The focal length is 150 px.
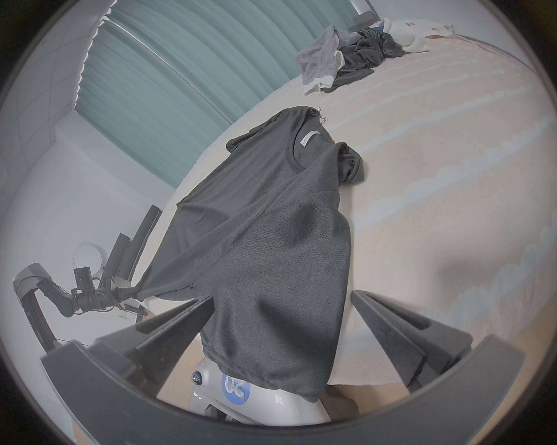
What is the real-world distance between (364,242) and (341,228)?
1.8 centimetres

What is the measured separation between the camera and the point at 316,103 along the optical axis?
0.270 m

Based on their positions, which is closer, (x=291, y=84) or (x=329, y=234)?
(x=329, y=234)

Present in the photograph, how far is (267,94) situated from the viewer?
1.225 meters

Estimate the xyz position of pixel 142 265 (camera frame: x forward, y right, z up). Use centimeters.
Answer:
(57.9, -68.1, -21.5)

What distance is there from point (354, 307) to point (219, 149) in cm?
79.8

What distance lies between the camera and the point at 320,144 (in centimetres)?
16.8

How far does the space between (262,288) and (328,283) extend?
50mm

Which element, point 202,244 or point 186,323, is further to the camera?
point 202,244

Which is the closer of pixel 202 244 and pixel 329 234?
pixel 329 234

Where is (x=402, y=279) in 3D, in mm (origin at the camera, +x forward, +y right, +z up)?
(65, 68, -31)

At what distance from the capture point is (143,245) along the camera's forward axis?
1675 millimetres

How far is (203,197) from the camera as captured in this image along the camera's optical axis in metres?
0.370

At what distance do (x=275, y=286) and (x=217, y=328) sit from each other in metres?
0.073

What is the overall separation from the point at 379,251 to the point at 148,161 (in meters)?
2.899

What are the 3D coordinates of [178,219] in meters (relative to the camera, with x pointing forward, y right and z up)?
(0.432, -0.322, 0.010)

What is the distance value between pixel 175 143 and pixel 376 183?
236.9cm

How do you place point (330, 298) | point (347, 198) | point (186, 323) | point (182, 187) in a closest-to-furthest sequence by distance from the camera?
1. point (186, 323)
2. point (330, 298)
3. point (347, 198)
4. point (182, 187)

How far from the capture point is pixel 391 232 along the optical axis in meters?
0.081

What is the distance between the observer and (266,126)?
350 mm

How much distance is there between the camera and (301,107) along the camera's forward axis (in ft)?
0.871

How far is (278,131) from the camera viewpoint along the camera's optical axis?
285mm

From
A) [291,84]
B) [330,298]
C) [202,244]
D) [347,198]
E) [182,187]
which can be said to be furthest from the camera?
[182,187]
